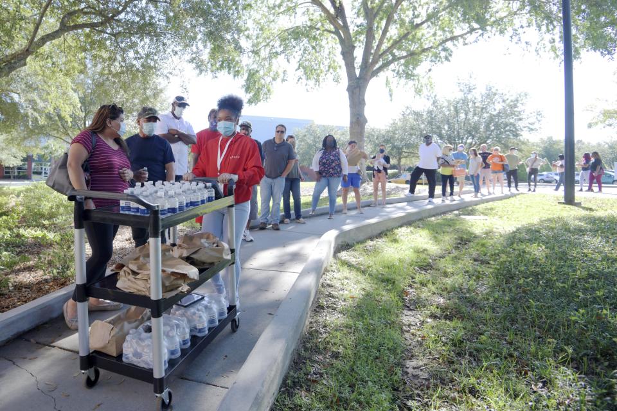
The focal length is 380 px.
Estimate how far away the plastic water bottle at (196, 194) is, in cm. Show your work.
Endpoints: (195, 182), (195, 206)
True size ≈ 18.1 cm
Size in pixels = 206 − 182 = 24 px
Depth = focal length × true size / size in pixels = 380 × 18.1 / 24 = 286.6 cm
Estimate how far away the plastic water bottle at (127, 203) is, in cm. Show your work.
Endpoints: (128, 187), (129, 213)
True size ≈ 17.1 cm
Size in pixels = √((129 − 128)² + (213 − 187)²) = 26 px
Depth = focal length × true size / size in pixels = 380 × 17.1 / 26 = 249.9 cm
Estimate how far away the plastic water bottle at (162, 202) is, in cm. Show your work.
Endpoints: (159, 190), (163, 216)
True size ≈ 16.8 cm
Size in pixels = √((163 − 159)² + (216 − 190)²) = 26 px
Depth = focal length × true size / size in pixels = 380 × 16.8 / 26 = 245.5 cm
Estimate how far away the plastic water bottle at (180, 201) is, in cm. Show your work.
Endpoints: (178, 189), (183, 211)
True size ≈ 15.4 cm
Size in pixels = √((183 − 178)² + (211 − 189)²) = 23 px
Depth = focal length × true size / size in pixels = 380 × 15.4 / 23 = 254.4 cm
